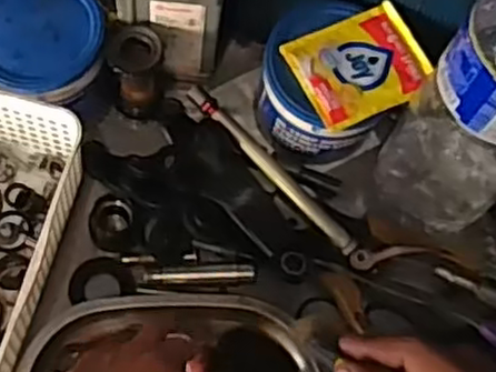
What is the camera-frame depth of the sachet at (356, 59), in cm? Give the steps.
Edges: (302, 91), (417, 40)
Physical span across the view ~ 9.4 cm
Span in the image = sqrt((417 - 302)**2 + (91 - 40)**2) = 126 px
Focal length ~ 760 px
Distance from the camera = focal length * physical span / span in the image = 760 * 9.4 / 126 = 56.7 cm
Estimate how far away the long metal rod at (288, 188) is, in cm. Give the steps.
Edges: (190, 88), (367, 267)
Physical span across the view ~ 20.2 cm
Span in the image = sqrt((367 - 190)**2 + (267 - 88)**2) = 252 px
Distance from the camera = focal length * physical span / span in the image = 760 * 20.2 / 252 = 60.9 cm
